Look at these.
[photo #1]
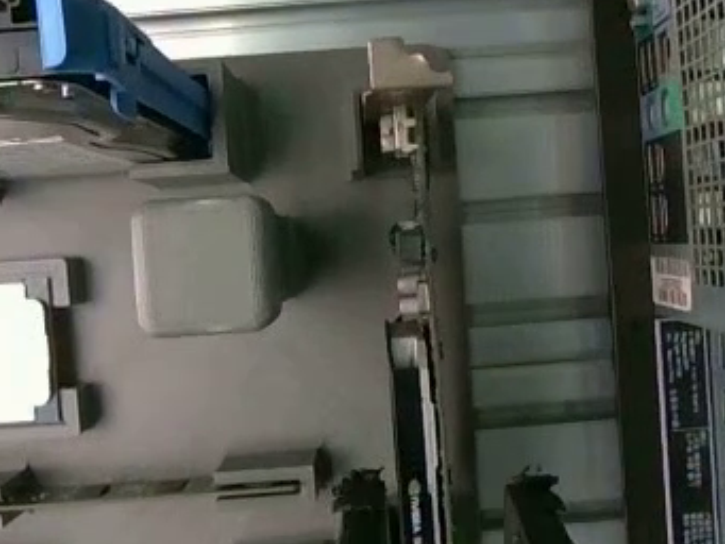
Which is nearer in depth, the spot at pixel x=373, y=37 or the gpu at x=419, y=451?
the gpu at x=419, y=451

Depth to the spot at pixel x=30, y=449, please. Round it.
0.32 m

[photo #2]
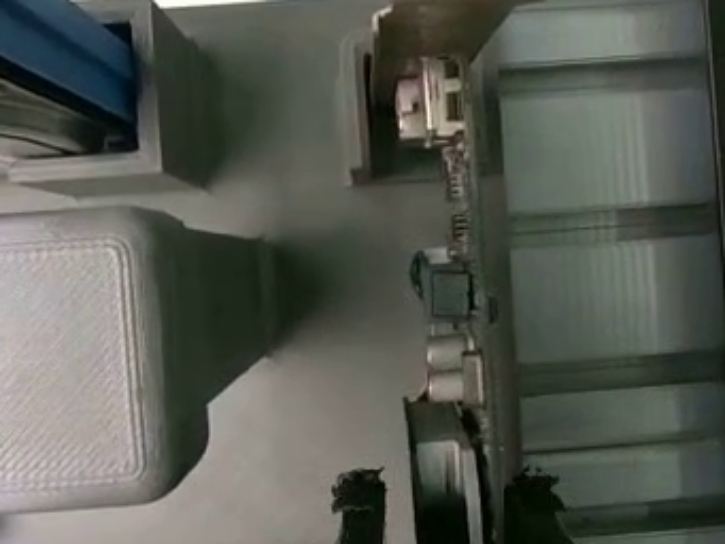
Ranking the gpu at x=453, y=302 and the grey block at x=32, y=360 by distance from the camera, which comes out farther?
the gpu

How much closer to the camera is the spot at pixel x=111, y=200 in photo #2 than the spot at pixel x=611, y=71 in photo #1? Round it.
0.08 m

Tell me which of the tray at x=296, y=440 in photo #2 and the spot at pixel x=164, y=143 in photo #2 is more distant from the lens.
the tray at x=296, y=440 in photo #2

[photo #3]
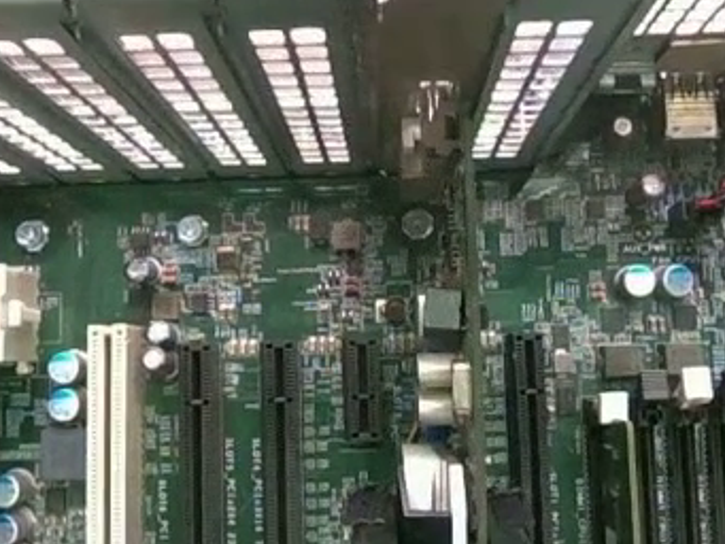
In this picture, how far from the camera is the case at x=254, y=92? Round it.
0.15 m

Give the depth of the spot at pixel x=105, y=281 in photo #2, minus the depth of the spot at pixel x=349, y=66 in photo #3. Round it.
-0.07 m

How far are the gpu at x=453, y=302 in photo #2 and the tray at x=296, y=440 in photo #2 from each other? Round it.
0.09 m

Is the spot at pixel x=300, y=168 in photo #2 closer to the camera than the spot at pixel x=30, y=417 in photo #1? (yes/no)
yes

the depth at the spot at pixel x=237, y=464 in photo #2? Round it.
0.22 m

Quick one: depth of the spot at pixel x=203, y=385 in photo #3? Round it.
0.21 m

